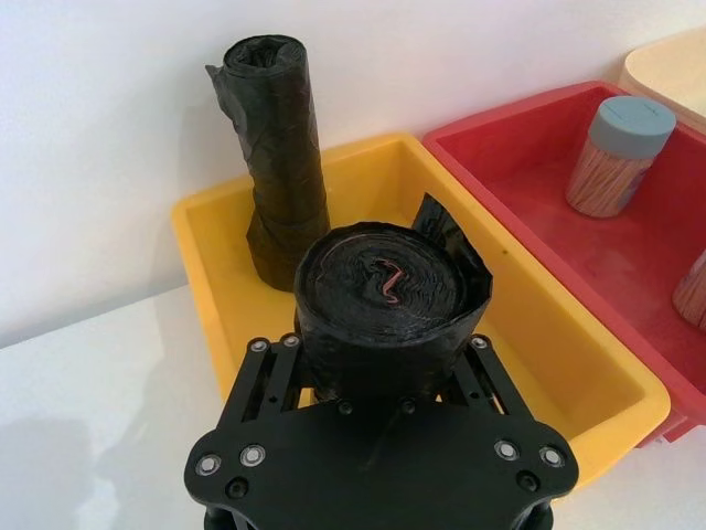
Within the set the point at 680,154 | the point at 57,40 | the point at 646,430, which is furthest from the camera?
the point at 680,154

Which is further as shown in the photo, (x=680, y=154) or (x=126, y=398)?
(x=680, y=154)

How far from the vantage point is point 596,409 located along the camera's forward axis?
21.0 centimetres

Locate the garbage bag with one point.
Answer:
[388, 282]

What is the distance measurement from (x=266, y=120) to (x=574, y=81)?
11.48 inches

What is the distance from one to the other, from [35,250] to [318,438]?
0.883 ft

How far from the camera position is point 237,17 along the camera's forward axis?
23.2 cm

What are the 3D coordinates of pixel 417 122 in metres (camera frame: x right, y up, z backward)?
(0.050, 0.110, -0.332)

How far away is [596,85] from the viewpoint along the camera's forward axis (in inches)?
14.29

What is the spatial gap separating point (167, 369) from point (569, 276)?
9.98 inches

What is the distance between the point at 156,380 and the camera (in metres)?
0.282

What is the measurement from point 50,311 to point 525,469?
34.0cm

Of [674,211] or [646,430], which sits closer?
[646,430]

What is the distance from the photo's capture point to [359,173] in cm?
32.6

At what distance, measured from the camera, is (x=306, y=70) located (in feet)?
0.713

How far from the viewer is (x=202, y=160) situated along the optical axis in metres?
0.284

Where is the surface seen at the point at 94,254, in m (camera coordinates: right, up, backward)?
(-0.179, 0.008, -0.299)

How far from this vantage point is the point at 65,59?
0.704 feet
